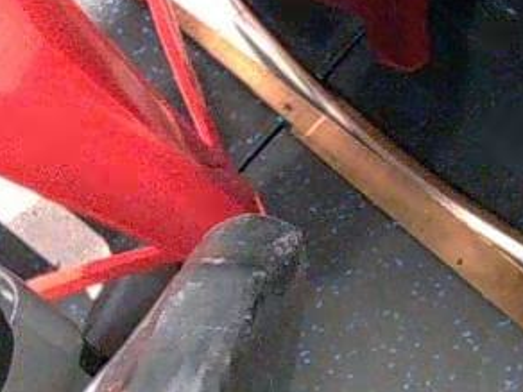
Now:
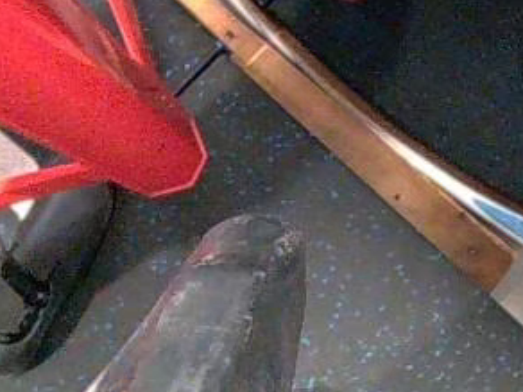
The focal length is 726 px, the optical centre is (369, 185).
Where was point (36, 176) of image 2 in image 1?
[111, 261]
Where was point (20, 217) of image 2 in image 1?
[92, 300]
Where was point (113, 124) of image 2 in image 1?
[189, 204]
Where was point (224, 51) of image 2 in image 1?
[285, 124]
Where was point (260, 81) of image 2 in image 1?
[319, 152]
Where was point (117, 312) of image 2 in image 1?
hidden
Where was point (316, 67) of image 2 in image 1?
[374, 135]
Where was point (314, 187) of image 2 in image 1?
[379, 256]
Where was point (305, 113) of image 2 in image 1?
[364, 181]
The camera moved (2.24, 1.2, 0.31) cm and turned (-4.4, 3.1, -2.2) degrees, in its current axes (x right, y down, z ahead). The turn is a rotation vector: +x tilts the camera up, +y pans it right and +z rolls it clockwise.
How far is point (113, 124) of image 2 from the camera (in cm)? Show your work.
Match in image 1: (189, 204)
Lens distortion: small
With the camera's turn undone = (189, 204) rotated by (4.4, -3.1, 2.2) degrees = (147, 140)
Parallax in x = 147 - 113 = 34 px
Pixels from centre = 147 - 369 = -222 px
Depth = (focal length * move right - pixels from centre * move ahead) / parallax = (726 * 2.24 - (-222) * 0.31) / 34 = (1626.24 - (-68.82)) / 34 = 1695.06 / 34 = 49.9 cm
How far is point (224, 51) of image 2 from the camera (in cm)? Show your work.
Match in image 1: (285, 124)
Lens distortion: small
With the camera's turn undone = (285, 124) rotated by (4.4, -3.1, 2.2) degrees = (247, 63)
Parallax in x = 247 - 224 = 23 px
Pixels from centre = 247 - 369 = -122 px
Depth = (focal length * move right - pixels from centre * move ahead) / parallax = (726 * 2.24 - (-122) * 0.31) / 23 = (1626.24 - (-37.82)) / 23 = 1664.06 / 23 = 72.4 cm
